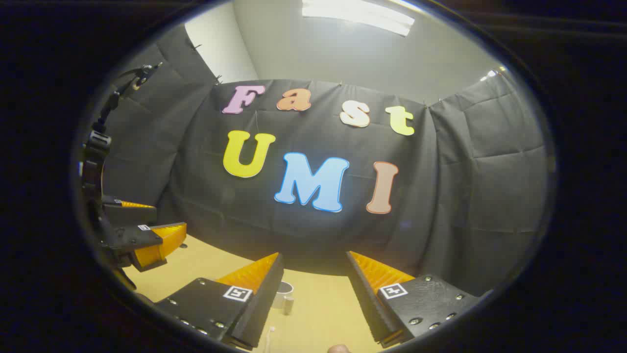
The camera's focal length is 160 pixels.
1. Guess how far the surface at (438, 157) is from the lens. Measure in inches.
31.0 inches.
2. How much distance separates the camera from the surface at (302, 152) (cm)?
83.4 centimeters.
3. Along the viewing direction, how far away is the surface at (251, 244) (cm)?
74.3 centimeters.
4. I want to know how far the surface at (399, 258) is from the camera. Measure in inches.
26.7 inches.
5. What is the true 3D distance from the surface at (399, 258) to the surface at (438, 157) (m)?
0.758 meters.
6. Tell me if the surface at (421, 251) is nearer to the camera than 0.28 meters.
Nope.
